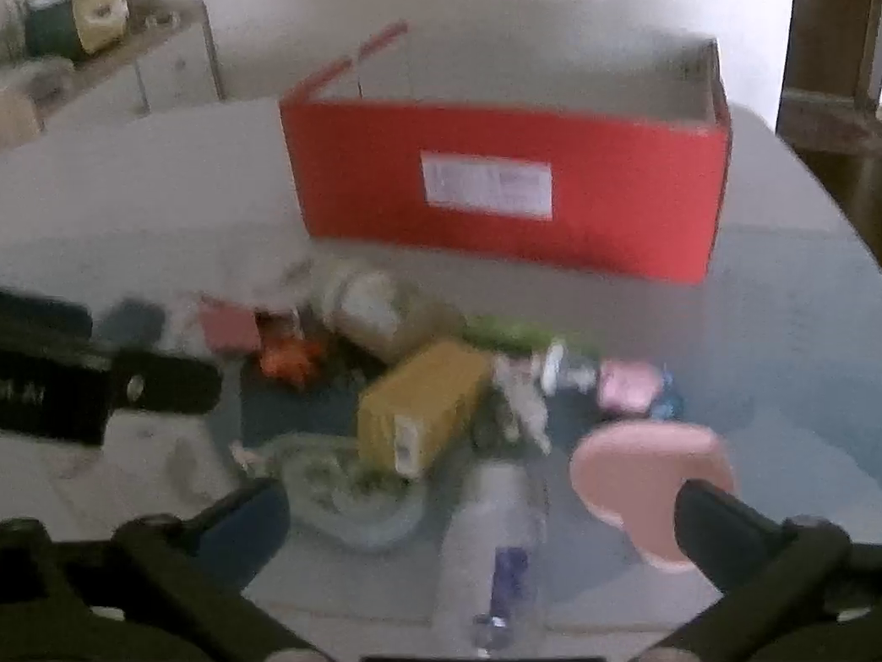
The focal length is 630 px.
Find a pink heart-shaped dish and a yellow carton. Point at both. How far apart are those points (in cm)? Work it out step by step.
Pink heart-shaped dish: pixel (656, 463), depth ≈ 24.9 cm
Yellow carton: pixel (423, 408), depth ≈ 23.8 cm
Gap across the image ≈ 9.7 cm
Depth gap = 24.9 − 23.8 = 1.1 cm
Distance = √(gap across the image² + depth gap²) = √(9.7² + 1.1²) = 9.8 cm
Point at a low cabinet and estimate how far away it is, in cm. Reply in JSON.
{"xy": [86, 77], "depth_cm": 85.4}
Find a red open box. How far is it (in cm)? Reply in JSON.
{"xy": [508, 193], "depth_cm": 35.7}
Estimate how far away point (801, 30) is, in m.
2.349
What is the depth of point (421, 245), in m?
0.404
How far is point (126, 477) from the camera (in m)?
0.268
